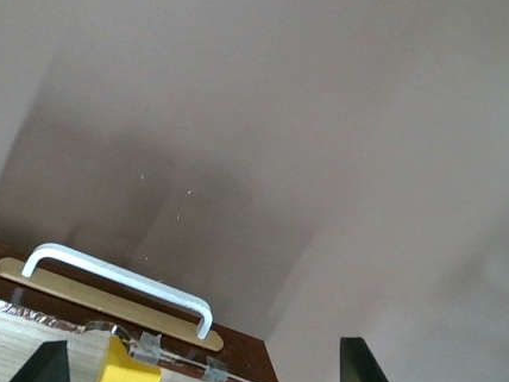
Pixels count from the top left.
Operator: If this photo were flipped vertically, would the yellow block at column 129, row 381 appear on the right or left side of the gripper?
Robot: left
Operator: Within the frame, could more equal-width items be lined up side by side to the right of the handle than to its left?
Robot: yes
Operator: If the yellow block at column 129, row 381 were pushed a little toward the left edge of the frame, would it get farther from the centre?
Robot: yes
